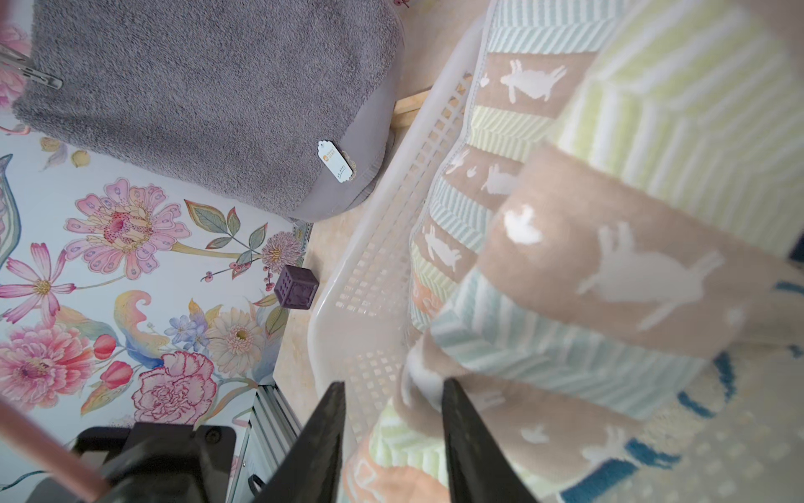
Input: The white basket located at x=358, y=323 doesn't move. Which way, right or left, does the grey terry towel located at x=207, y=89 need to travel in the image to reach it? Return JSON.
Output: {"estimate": "right"}
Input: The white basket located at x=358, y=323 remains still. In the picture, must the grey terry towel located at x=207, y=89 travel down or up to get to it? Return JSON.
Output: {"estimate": "down"}
